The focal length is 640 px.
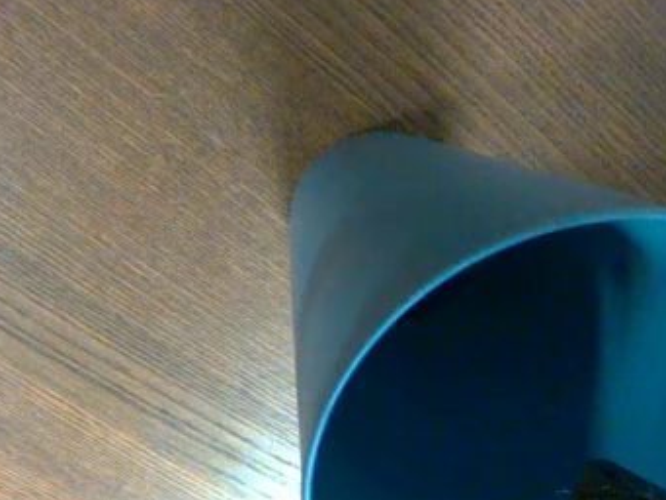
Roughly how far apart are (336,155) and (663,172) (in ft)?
0.462

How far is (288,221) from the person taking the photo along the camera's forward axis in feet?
0.847

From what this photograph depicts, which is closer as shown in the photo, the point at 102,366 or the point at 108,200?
the point at 108,200

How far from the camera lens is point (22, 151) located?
23.6 cm

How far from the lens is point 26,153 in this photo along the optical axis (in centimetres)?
23.6

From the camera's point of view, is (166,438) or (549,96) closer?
(549,96)

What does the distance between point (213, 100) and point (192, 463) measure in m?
0.164

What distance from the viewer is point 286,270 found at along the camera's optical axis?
26.4 centimetres

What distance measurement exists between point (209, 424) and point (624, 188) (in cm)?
20.4

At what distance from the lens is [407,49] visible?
245 mm

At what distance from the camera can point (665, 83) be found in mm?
262

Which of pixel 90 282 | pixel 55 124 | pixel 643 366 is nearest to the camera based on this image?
pixel 643 366

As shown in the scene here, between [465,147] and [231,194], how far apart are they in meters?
0.095

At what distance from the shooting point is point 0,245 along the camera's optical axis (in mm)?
245

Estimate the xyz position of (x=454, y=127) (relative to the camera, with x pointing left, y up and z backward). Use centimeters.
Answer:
(-4.7, 4.8, -25.6)

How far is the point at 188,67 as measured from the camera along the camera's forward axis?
236mm

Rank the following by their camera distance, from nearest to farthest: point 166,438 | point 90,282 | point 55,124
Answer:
point 55,124 < point 90,282 < point 166,438

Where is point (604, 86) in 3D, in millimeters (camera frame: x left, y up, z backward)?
(-105, 63, -260)

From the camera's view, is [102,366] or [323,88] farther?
[102,366]

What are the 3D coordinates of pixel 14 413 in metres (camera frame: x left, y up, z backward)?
(0.142, -0.073, -0.268)

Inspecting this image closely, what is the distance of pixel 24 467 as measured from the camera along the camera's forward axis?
0.277 meters

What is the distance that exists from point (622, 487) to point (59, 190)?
22.1cm

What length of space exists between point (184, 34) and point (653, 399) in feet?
0.621
